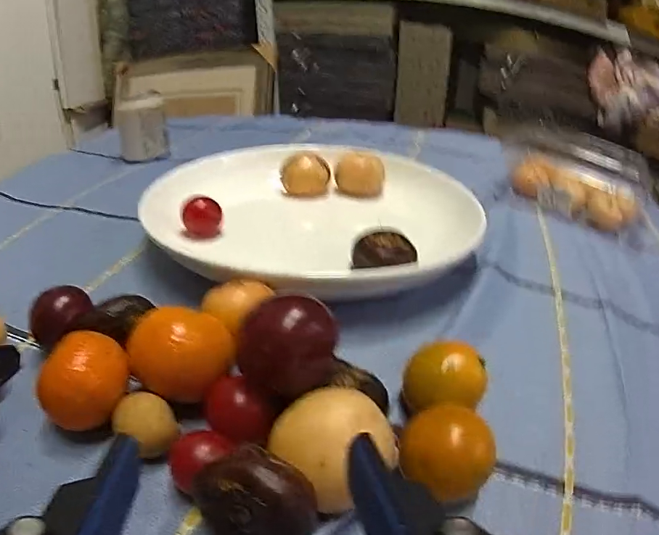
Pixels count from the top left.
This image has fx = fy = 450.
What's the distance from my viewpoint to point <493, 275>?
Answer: 0.310 meters from the camera.
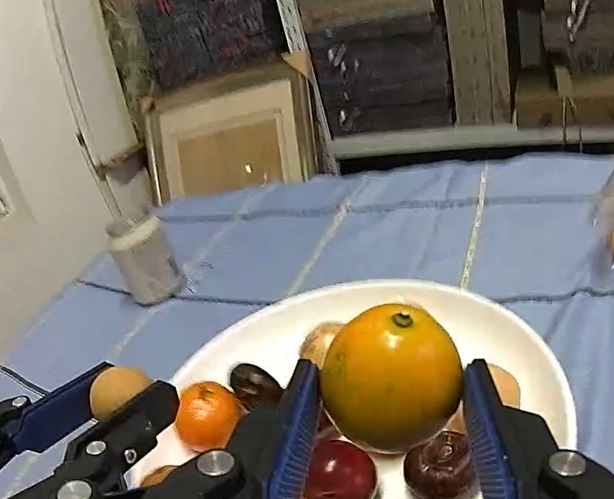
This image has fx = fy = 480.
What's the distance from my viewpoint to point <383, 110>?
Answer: 1.337 meters from the camera.
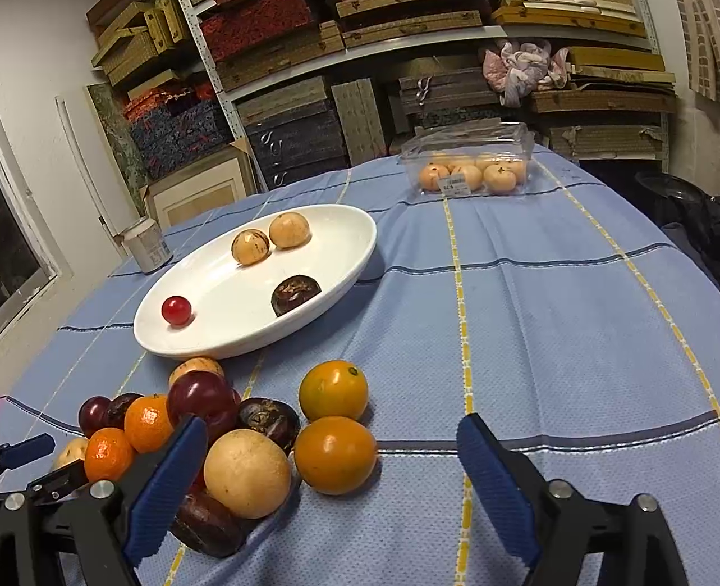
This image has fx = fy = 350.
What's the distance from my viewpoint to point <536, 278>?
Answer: 0.250 meters from the camera.
